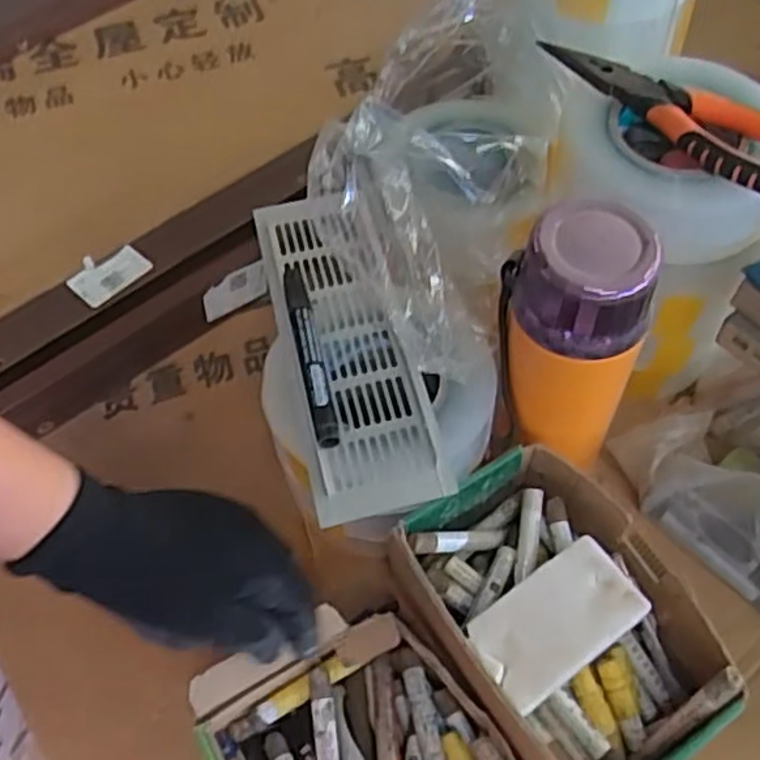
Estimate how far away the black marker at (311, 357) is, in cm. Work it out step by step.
Edges: (290, 266), (330, 448)
Physical span across the view ≈ 11.3 cm
Span in the image = sqrt((330 - 290)^2 + (448 - 266)^2) = 186 px
Focal length ≈ 790 px
Depth = focal length * physical span / span in the image = 790 * 11.3 / 186 = 48.0 cm
